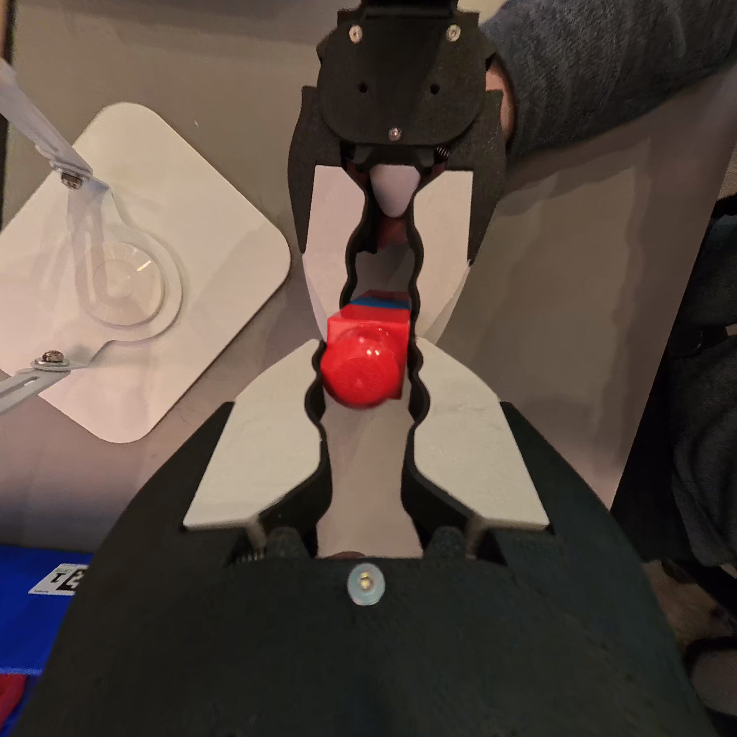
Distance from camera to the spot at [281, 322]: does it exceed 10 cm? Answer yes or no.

yes

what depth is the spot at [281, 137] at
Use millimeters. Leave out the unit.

240

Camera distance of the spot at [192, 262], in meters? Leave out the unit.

0.244

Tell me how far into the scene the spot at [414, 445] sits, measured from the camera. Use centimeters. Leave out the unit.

7.8

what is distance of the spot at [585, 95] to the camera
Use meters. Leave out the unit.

0.208

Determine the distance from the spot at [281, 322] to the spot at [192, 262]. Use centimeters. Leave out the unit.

8.1

